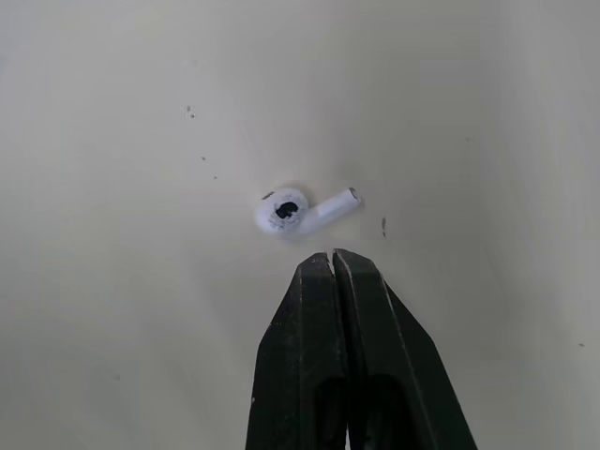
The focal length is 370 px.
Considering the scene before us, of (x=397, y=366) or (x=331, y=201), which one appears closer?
(x=397, y=366)

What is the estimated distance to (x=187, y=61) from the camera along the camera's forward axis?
3.96 inches

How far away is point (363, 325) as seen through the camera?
0.215 ft

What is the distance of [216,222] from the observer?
113 mm

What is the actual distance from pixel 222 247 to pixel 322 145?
4.4cm

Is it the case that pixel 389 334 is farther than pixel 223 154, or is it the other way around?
pixel 223 154

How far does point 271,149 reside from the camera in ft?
0.351

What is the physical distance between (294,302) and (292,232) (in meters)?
0.041

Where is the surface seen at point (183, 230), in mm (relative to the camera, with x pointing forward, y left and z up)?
(114, 37, -1)

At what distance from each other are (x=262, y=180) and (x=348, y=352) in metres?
0.059

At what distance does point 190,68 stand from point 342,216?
6.1 centimetres

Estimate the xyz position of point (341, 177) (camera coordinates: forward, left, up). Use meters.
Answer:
(0.109, -0.012, 0.015)

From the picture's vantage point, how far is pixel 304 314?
7.0 cm

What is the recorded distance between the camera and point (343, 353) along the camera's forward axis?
6.3cm

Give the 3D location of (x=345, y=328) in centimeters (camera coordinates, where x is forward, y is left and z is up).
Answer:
(7.1, -0.8, -2.0)

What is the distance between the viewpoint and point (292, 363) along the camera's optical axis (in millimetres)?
61

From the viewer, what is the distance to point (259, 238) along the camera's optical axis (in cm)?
11.4

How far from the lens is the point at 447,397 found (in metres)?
0.060

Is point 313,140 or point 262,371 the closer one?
point 262,371

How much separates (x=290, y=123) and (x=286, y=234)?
3.3cm
